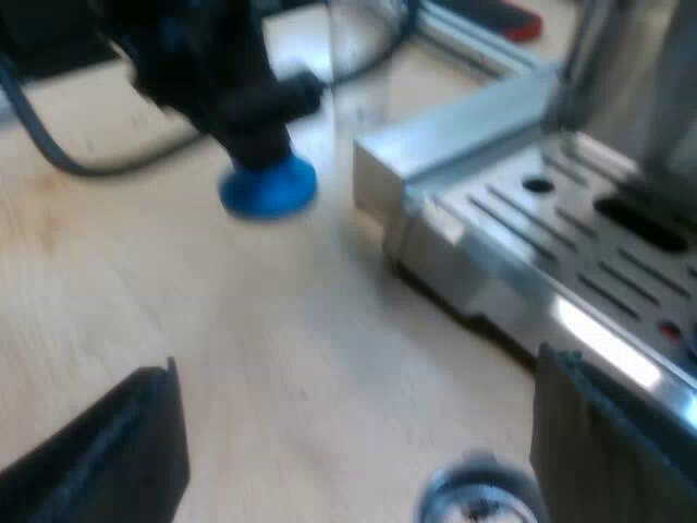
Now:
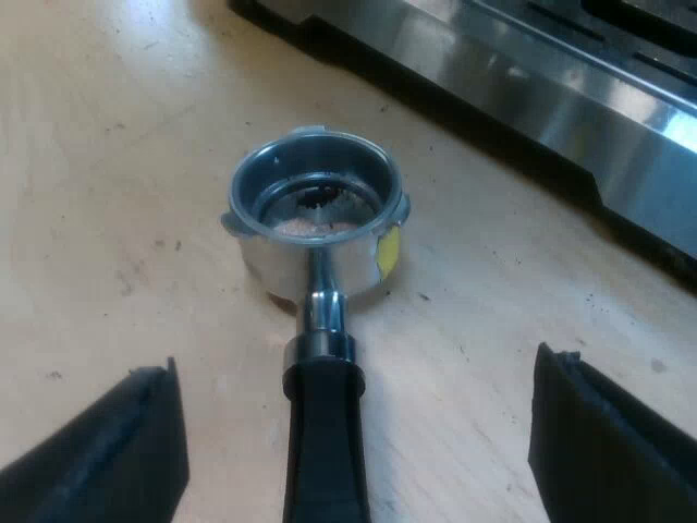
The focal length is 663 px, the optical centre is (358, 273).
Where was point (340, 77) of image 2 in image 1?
[497, 361]
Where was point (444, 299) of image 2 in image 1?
out of view
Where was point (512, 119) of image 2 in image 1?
hidden
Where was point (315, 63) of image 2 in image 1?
[474, 342]
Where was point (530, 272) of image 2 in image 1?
out of view
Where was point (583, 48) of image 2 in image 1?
out of view
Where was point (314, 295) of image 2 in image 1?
out of view
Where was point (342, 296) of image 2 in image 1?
out of view
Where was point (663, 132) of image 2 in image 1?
out of view
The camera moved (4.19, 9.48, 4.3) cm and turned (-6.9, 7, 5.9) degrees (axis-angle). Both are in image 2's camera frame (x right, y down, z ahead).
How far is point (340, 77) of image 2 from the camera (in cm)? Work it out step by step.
In image 1: (497, 361)
Lens distortion: small
Without the rotation = (497, 361) rotated by (6.9, -7, -5.9) degrees = (417, 270)
Disparity in y = 270 - 77 = 193 px
Pixels from centre = 270 - 273 = -3 px
Depth = (focal length * move down - pixels from centre * move ahead) / disparity = (663 * 9.48 - (-3) * 4.3) / 193 = (6285.24 - (-12.9)) / 193 = 6298.14 / 193 = 32.6 cm
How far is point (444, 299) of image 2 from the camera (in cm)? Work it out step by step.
In image 1: out of view, so can't triangulate
Depth by eye: about 24.9 cm
